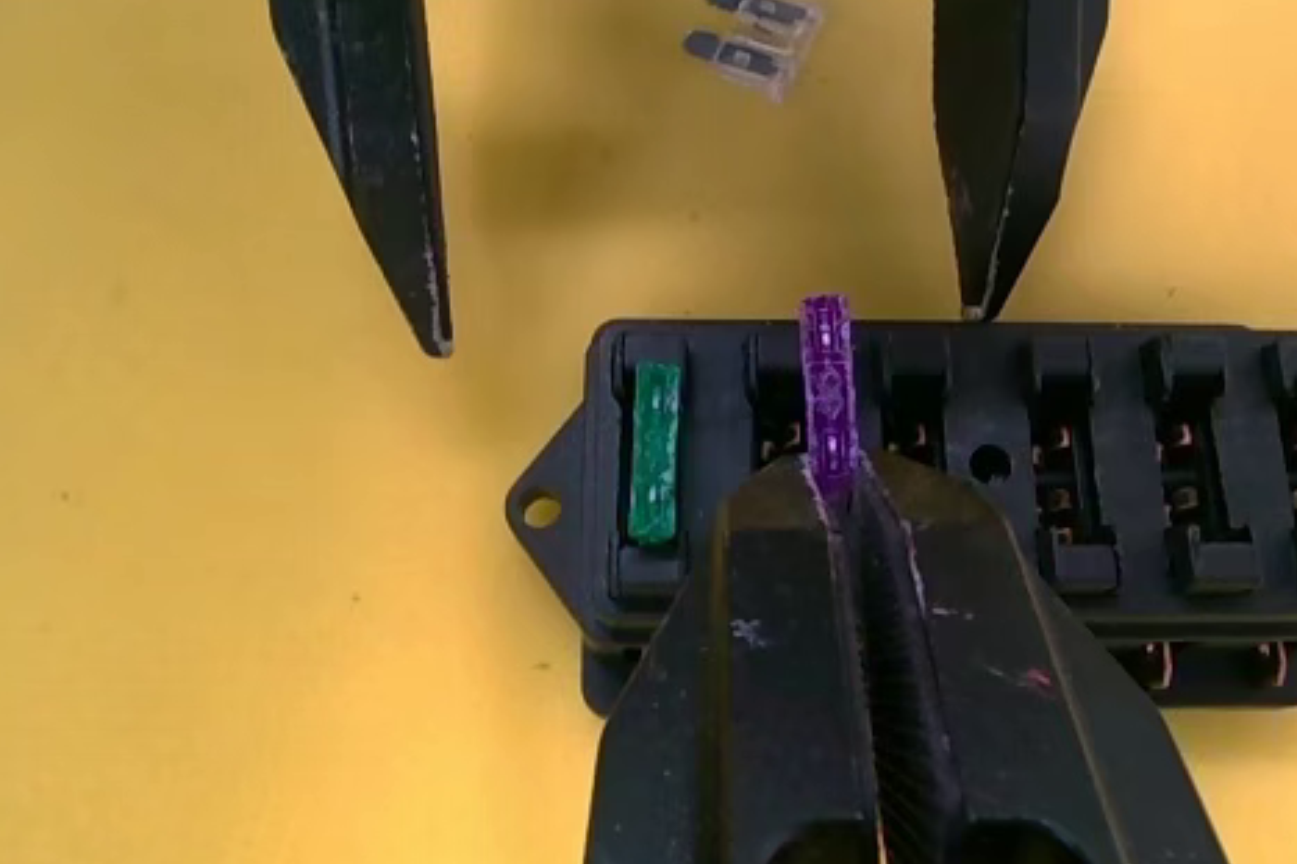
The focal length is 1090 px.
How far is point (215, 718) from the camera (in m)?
0.136
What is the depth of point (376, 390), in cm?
15.2
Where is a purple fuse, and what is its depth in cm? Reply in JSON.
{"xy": [829, 362], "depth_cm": 11.7}
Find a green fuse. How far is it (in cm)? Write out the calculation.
Location: (656, 381)
Opposite edges: (651, 543), (658, 365)
Apparent size = √((658 - 651)² + (543 - 365)²) = 178 px
Physical size ≈ 2.1 cm
Depth = focal length · physical size / apparent size = 1090 · 2.1 / 178 = 12.9 cm
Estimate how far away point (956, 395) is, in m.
0.131
